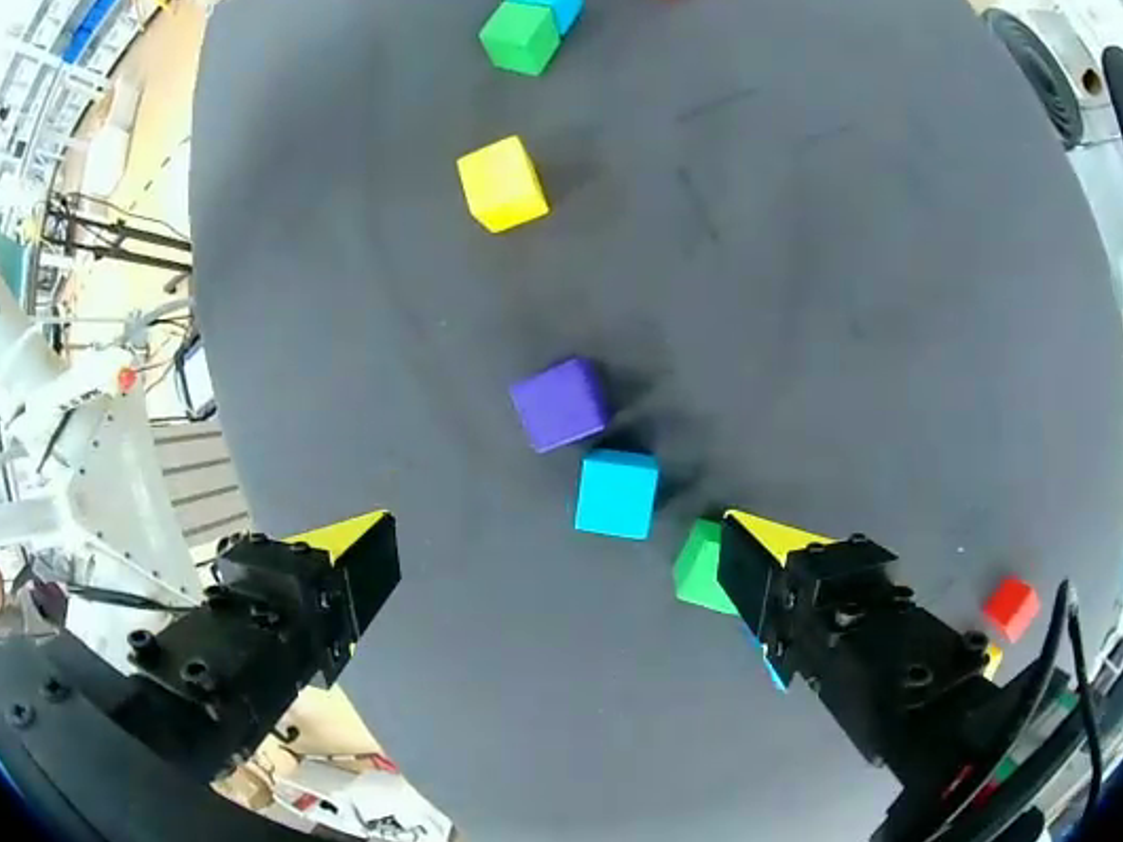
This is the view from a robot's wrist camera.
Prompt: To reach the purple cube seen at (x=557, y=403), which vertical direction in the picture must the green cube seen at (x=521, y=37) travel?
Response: Down

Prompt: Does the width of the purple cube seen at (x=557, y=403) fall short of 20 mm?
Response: No

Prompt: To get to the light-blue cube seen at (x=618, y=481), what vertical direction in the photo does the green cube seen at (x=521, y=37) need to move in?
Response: Down

